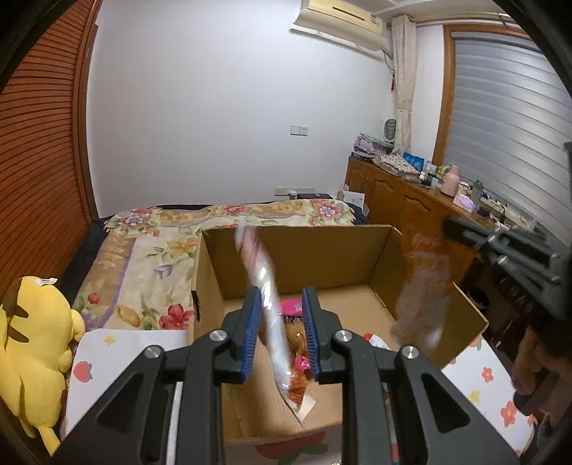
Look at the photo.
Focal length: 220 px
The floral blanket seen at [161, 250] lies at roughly 81.3 cm from the camera.
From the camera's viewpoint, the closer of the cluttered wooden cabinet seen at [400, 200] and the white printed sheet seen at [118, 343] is the white printed sheet.
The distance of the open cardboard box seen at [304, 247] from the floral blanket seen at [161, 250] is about 73.9 cm.
